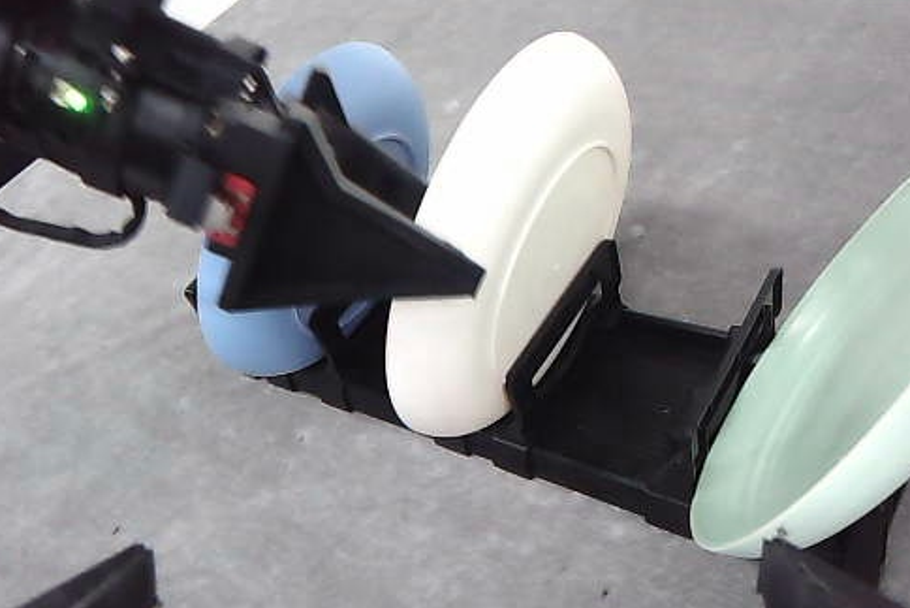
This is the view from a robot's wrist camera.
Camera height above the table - 37.2 cm.
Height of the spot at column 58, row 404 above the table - 0.0 cm.
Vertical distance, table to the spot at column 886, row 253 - 7.1 cm.
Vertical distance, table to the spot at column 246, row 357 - 7.9 cm.
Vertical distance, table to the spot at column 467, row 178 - 18.5 cm.
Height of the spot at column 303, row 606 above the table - 0.0 cm.
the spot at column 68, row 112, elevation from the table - 26.5 cm.
